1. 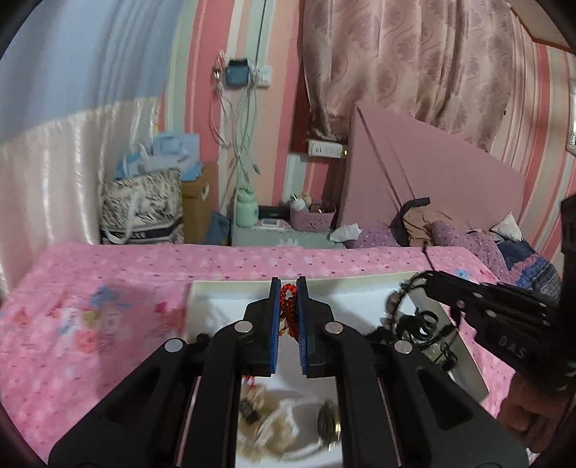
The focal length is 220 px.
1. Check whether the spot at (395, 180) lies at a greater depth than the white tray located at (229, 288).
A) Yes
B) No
A) Yes
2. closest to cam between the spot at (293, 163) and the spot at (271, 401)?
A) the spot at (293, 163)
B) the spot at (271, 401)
B) the spot at (271, 401)
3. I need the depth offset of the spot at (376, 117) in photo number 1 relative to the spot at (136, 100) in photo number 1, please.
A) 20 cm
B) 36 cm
A) 20 cm
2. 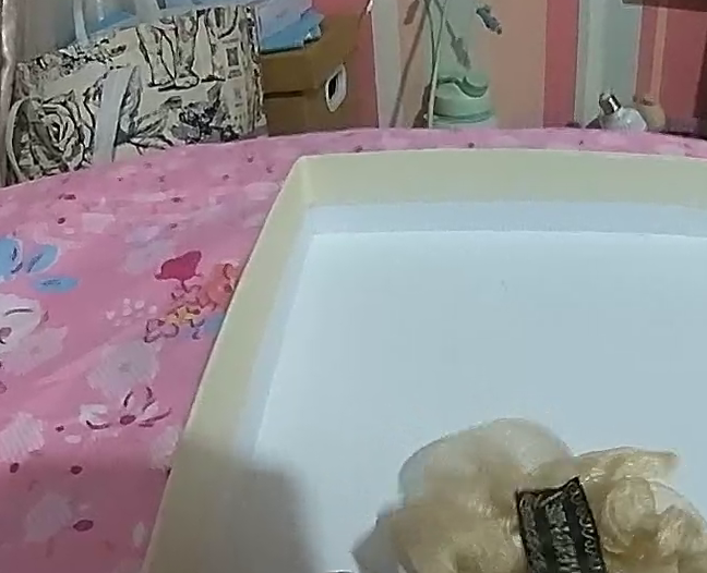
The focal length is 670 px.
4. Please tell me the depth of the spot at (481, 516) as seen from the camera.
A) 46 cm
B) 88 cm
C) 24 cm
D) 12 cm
D) 12 cm
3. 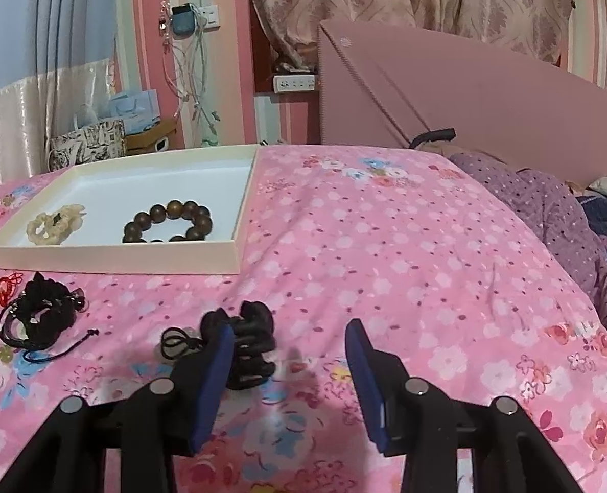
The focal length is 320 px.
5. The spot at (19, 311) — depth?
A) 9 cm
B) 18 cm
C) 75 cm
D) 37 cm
B) 18 cm
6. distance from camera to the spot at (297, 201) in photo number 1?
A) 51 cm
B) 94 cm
B) 94 cm
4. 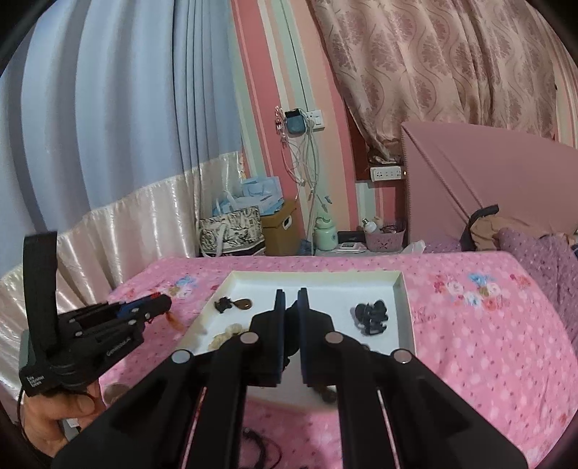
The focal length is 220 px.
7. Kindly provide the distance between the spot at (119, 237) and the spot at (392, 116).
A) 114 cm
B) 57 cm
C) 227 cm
A) 114 cm
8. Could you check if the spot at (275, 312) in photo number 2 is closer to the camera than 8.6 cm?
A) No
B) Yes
A) No
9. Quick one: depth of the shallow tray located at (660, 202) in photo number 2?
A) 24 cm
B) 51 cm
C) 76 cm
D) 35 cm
A) 24 cm
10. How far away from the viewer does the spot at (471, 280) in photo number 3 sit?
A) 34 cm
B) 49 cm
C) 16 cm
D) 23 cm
D) 23 cm
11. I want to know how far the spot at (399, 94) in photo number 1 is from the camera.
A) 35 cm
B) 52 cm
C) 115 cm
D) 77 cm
D) 77 cm
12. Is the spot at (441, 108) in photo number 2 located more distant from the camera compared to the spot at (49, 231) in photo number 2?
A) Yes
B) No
A) Yes
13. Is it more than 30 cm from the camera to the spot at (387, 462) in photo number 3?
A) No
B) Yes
A) No
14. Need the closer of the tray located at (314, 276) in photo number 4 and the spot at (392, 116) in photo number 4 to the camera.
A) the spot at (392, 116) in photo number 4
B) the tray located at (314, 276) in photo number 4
B) the tray located at (314, 276) in photo number 4
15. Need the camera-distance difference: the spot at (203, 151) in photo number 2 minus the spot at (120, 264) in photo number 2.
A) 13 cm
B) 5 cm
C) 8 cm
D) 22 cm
C) 8 cm
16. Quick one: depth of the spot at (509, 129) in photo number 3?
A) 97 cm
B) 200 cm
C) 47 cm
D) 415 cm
A) 97 cm
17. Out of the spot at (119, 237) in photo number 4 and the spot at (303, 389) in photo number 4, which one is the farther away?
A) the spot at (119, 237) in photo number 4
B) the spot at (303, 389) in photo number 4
A) the spot at (119, 237) in photo number 4
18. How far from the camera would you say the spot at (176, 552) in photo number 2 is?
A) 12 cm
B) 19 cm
A) 12 cm
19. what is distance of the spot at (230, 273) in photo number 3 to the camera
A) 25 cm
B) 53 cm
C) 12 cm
A) 25 cm
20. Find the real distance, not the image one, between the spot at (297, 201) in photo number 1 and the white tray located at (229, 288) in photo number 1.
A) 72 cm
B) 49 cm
A) 72 cm
